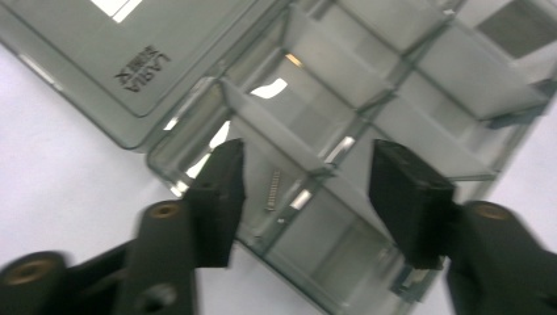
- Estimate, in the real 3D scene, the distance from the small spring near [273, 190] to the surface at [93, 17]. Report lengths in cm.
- Approximately 14.3 cm.
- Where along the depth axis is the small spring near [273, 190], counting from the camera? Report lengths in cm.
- Approximately 16.3 cm.
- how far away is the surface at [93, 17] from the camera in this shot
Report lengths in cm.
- Approximately 16.2 cm.
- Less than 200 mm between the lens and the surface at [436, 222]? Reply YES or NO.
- YES.
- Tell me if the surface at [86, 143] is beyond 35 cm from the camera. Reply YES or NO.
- NO.
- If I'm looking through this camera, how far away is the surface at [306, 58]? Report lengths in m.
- Approximately 0.163 m.
